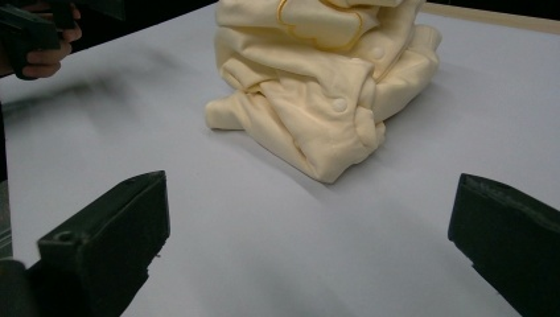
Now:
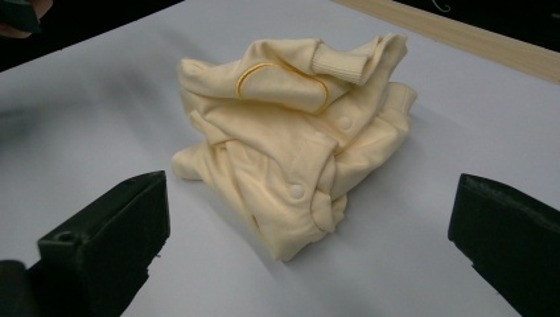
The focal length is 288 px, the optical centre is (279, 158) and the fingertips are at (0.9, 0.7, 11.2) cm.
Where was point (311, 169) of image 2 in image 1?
[352, 83]
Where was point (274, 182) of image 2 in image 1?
[315, 101]
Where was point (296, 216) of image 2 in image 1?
[339, 130]
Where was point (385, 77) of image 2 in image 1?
[412, 13]
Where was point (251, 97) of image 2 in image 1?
[291, 22]
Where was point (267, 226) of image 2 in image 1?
[311, 142]
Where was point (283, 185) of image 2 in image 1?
[325, 102]
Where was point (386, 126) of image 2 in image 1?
[416, 56]
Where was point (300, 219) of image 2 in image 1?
[344, 133]
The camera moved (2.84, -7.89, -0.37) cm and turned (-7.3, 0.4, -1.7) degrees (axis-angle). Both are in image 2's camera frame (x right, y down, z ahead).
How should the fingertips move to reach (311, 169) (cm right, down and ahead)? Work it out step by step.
Match in image 1: (352, 83)
Lens distortion: small
Corrected for the turn = (352, 83) rotated by (7.3, -0.4, 1.7) degrees = (356, 45)
Shift in y = 45 - 169 = -124 px
Pixels from centre = 45 - 158 = -113 px
Depth = (focal length * move down - pixels from centre * move ahead) / shift = (288 * (-7.89) - (-113) * (-0.37)) / (-124) = (-2272.32 - 41.81) / (-124) = -2314.13 / (-124) = 18.7 cm
Right of the camera = (x - centre x) * depth / focal length = (311 - 279) * 18.7 / 288 = 2.1 cm
Down from the camera = (y - centre y) * depth / focal length = (169 - 158) * 18.7 / 288 = 0.7 cm
Offset = (right, down, depth) - fingertips = (2.1, 0.7, 18.7) - (0.9, 0.7, 11.2) = (1.2, 0.0, 7.5) cm
If I closed now, would that point be between the fingertips? no
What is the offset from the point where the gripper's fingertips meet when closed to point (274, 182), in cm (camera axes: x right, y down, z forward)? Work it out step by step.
Match in image 1: (315, 101)
Lens distortion: small
Corrected for the turn = (315, 101) rotated by (7.3, -0.4, 1.7) degrees = (316, 63)
Shift in y = 63 - 182 = -119 px
Pixels from centre = 63 - 158 = -95 px
Depth = (focal length * move down - pixels from centre * move ahead) / shift = (288 * (-7.89) - (-95) * (-0.37)) / (-119) = (-2272.32 - 35.15) / (-119) = -2307.47 / (-119) = 19.4 cm
Right of the camera = (x - centre x) * depth / focal length = (274 - 279) * 19.4 / 288 = -0.3 cm
Down from the camera = (y - centre y) * depth / focal length = (182 - 158) * 19.4 / 288 = 1.6 cm
Offset = (right, down, depth) - fingertips = (-0.3, 1.6, 19.4) - (0.9, 0.7, 11.2) = (-1.2, 0.9, 8.2) cm
If I closed now, would that point be between the fingertips? no
